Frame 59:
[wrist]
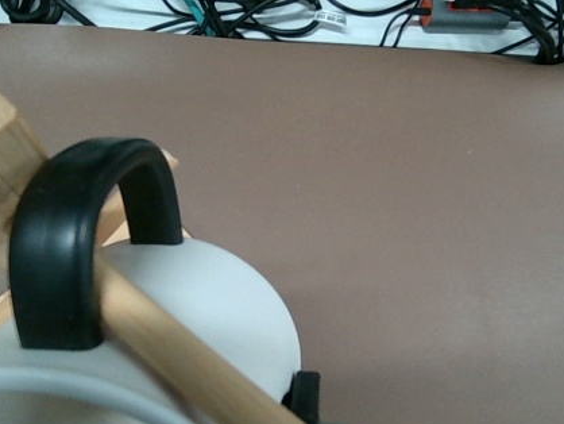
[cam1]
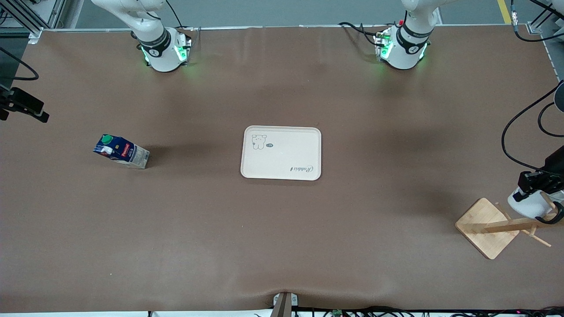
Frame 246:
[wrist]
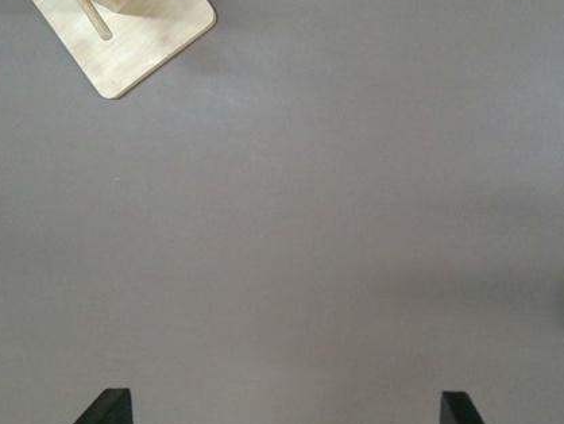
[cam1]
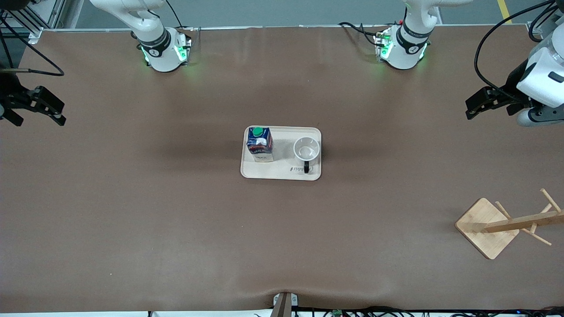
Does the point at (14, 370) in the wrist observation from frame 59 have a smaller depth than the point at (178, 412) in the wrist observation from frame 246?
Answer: Yep
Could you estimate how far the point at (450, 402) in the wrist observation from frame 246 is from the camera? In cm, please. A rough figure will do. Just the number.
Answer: 14
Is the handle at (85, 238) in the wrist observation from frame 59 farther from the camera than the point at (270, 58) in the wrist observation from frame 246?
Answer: Nope
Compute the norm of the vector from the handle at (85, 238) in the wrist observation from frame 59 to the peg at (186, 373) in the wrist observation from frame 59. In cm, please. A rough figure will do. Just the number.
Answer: 3
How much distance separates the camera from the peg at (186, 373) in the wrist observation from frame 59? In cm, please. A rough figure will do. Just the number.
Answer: 10
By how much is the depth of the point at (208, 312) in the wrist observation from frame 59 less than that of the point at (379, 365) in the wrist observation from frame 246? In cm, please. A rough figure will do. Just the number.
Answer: 50
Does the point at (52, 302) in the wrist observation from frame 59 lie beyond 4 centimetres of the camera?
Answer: Yep
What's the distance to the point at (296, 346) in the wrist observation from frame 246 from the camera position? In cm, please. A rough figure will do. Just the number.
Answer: 64
